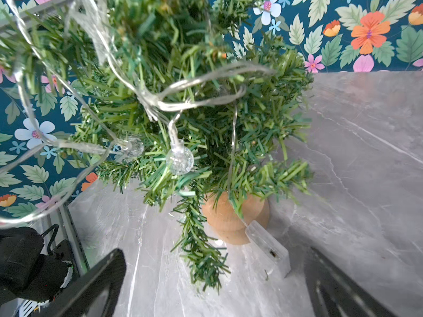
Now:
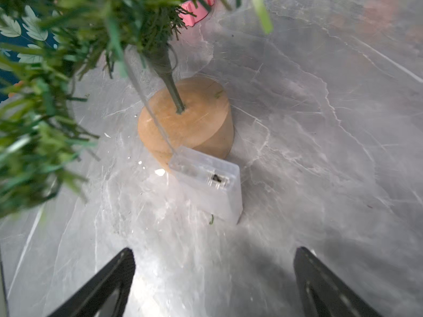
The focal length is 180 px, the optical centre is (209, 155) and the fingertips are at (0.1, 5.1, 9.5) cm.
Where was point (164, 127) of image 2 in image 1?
[222, 210]
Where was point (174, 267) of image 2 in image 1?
out of view
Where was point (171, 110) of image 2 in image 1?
[224, 197]
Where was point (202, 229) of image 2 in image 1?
[261, 287]
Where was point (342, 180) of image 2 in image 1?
[358, 237]
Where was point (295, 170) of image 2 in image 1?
[321, 232]
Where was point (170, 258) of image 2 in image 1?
[242, 313]
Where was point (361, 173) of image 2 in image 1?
[371, 230]
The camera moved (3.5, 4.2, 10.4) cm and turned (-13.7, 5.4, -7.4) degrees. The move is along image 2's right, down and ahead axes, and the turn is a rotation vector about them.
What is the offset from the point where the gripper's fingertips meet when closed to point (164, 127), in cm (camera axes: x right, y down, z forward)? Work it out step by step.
Same point in image 1: (222, 210)
Lens distortion: small, but non-square pixels can throw off triangulation
Estimated depth ≈ 19.8 cm
Right of the camera ≈ -4.9 cm
Down from the camera ≈ -2.9 cm
From the fingertips = (right, down, depth) − fingertips = (-4.9, -2.9, 19.8) − (0.1, 5.1, 9.5) = (-5.0, -8.0, 10.3) cm
Would the fingertips close on that exact spot? no
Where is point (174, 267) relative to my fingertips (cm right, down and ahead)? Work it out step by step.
Same point in image 1: out of view, so can't triangulate
Estimated depth ≈ 16.6 cm
Right of the camera ≈ -3.2 cm
Down from the camera ≈ 9.7 cm
From the fingertips = (right, down, depth) − fingertips = (-3.2, 9.7, 16.6) − (0.1, 5.1, 9.5) = (-3.3, 4.6, 7.1) cm
Would the fingertips close on that exact spot? no
